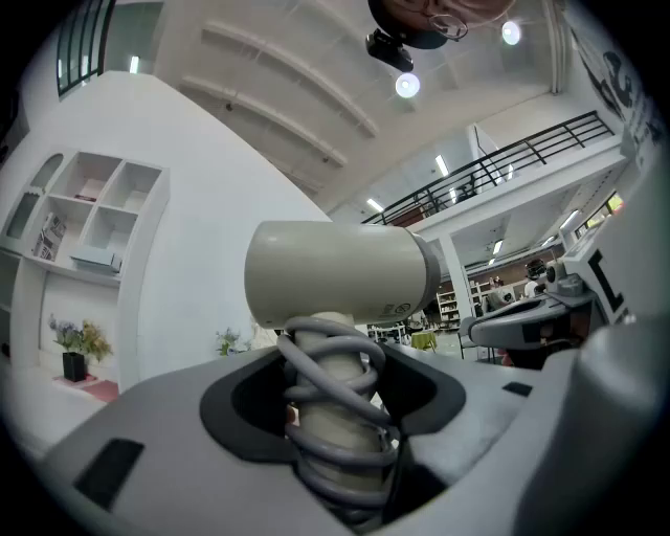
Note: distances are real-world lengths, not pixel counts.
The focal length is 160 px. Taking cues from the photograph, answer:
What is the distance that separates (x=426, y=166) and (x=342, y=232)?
19.622 feet

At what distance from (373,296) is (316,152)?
19.147 feet

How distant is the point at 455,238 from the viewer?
2669 millimetres

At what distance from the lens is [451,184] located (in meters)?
2.812

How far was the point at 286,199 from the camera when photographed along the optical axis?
1393 millimetres

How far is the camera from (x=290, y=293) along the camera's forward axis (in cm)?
9.1

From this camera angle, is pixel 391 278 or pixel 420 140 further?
pixel 420 140

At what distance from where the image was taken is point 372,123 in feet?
12.277

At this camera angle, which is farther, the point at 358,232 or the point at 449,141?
the point at 449,141

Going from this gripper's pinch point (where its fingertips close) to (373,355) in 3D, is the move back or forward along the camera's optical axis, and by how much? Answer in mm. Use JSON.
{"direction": "back", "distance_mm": 28}

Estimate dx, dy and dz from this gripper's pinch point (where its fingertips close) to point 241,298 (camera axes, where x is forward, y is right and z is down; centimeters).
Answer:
(76.5, -57.2, 13.6)

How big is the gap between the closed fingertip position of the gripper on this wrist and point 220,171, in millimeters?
1519

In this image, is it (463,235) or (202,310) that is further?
(463,235)

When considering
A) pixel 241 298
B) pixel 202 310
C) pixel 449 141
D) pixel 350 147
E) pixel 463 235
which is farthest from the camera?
pixel 350 147

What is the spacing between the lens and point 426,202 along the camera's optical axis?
10.052 feet

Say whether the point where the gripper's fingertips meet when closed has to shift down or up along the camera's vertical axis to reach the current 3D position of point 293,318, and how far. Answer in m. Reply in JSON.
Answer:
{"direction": "up", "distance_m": 0.022}

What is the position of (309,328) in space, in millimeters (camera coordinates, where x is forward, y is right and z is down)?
(89, -14, 36)

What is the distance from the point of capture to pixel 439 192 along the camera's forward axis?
10.014 ft

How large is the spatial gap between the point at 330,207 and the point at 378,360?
5.927 meters

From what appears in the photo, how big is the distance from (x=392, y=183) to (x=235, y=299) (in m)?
5.636

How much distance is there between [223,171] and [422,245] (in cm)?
152.5

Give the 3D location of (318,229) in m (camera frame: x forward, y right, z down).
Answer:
(0.100, -0.010, -0.025)

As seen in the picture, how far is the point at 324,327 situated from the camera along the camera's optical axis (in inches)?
3.43

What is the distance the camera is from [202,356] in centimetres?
63.0

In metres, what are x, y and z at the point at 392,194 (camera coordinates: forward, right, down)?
(5.279, 2.115, -2.695)

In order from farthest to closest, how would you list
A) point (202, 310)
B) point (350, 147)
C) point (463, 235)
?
1. point (350, 147)
2. point (463, 235)
3. point (202, 310)

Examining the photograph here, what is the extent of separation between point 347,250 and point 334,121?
5.560 m
